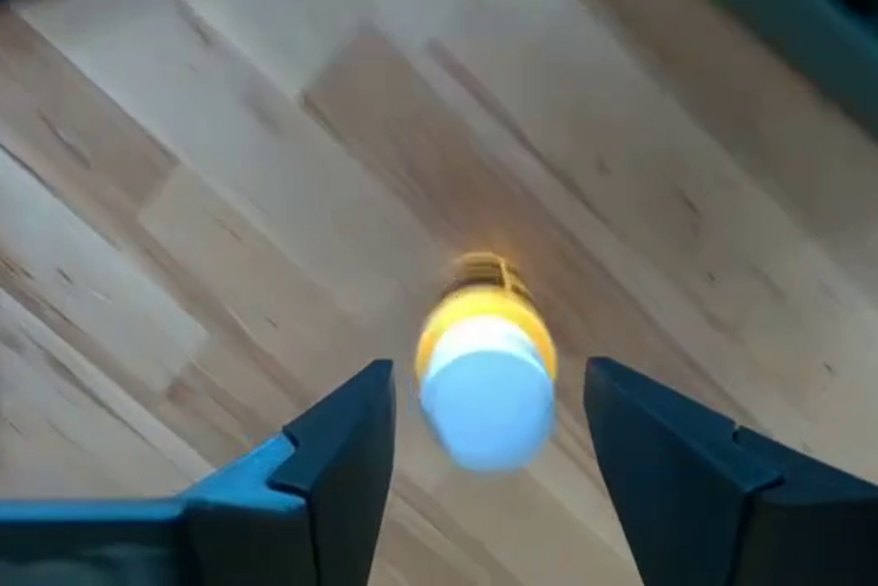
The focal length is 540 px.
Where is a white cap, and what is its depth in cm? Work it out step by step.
Pixel: (489, 385)
Endpoints: (451, 328), (526, 463)
Apparent size = √((526 - 451)² + (463 - 328)²) = 154 px
Real size ≈ 3.2 cm
Distance = focal length × real size / apparent size = 540 × 3.2 / 154 = 11.2 cm
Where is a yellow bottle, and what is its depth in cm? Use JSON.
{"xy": [484, 352], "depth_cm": 10.5}
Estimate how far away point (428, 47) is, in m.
0.186
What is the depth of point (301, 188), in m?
0.197
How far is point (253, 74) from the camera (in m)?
0.191
